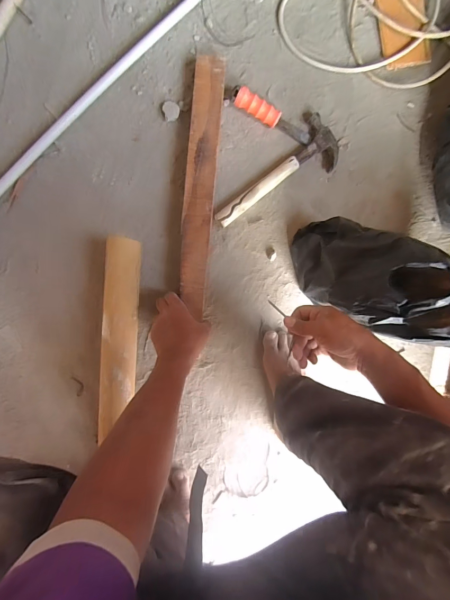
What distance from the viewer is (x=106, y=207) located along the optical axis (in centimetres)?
59.4

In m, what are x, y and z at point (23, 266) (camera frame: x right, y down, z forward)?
(-0.372, -0.061, 0.590)

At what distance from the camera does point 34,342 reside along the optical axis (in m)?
0.606

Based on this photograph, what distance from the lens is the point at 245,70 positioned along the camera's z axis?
0.599m

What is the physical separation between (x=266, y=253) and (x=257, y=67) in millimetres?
348

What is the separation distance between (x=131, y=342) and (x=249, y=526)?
1.478 feet

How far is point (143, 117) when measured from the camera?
59.1 centimetres

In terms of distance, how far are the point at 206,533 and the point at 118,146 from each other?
77.3 cm

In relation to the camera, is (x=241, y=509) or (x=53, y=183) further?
(x=241, y=509)

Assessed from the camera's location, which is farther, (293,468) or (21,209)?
(293,468)

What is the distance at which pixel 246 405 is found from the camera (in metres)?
0.651

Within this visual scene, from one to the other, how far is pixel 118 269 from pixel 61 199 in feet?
0.584

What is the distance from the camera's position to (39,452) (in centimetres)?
60.9

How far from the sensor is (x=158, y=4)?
22.43 inches

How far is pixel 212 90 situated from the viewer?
1.844 feet

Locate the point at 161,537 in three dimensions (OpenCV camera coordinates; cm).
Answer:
(-10.4, 39.2, 52.6)

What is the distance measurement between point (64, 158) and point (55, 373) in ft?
1.320

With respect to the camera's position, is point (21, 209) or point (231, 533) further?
point (231, 533)

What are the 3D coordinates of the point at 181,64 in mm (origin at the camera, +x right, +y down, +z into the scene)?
(-81, -434, 588)

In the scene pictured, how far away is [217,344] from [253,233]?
9.21 inches

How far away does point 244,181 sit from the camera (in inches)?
24.37
